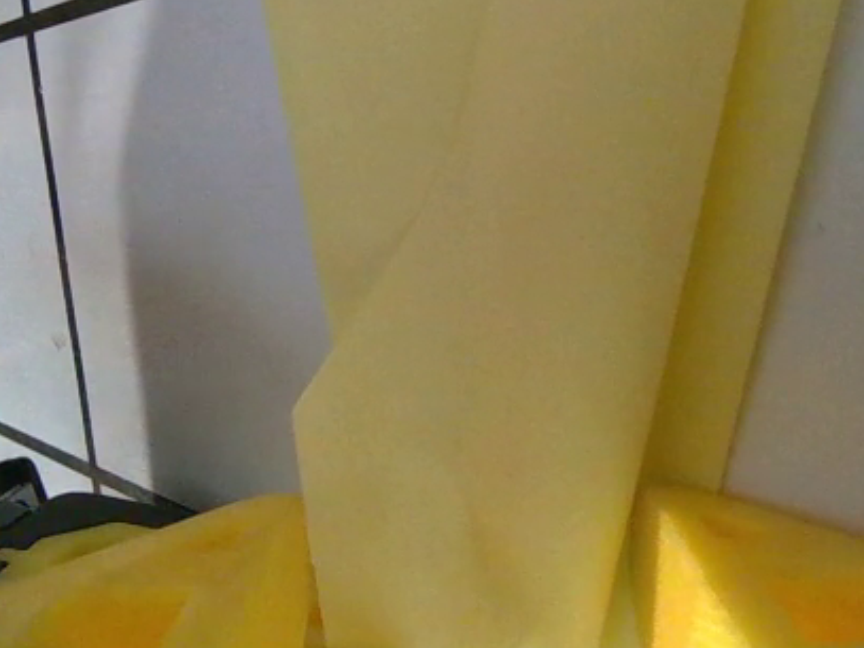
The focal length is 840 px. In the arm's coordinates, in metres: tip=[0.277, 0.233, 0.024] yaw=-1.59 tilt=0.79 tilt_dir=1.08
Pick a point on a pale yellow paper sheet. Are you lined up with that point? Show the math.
Pale yellow paper sheet: at (421, 45)
Going straight down, the gripper lands at: (485, 524)
Error right in the image ≈ -0.016 m
Error up in the image ≈ 0.055 m
Image right, in the arm's axes = (cos(yaw), sin(yaw)) = (cos(-1.59), sin(-1.59)) = (-0.019, -1.000)
Image up, in the arm's axes = (-sin(yaw), cos(yaw)) = (1.000, -0.019)
Move = error right × image right + error up × image up = -0.016 × (-0.019, -1.000) + 0.055 × (1.000, -0.019) = (0.055, 0.015) m
Goal = tip + move = (0.277, 0.233) + (0.055, 0.015) = (0.332, 0.248) m
Distance to move = √(0.055² + 0.015²) = 0.057 m
Lined up (within 0.02 m)? 0.057 ≥ 0.02, so no
